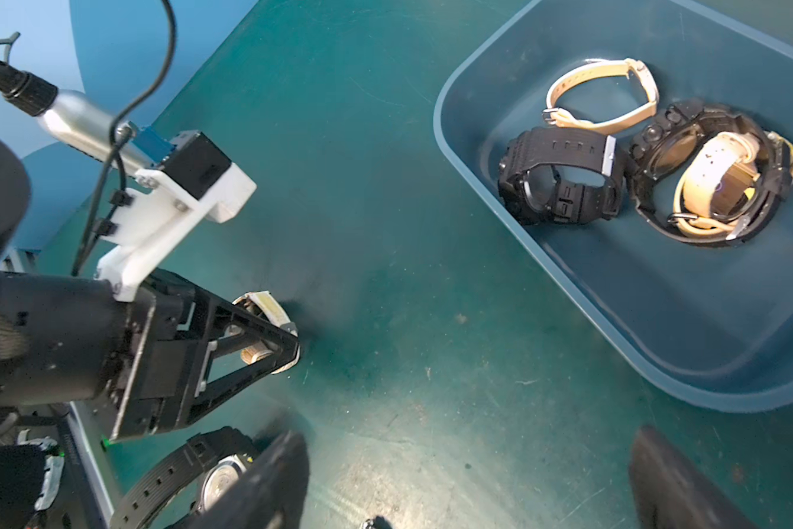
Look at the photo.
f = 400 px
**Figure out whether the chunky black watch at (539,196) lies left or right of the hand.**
right

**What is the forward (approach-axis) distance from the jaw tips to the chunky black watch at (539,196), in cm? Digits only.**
18.8

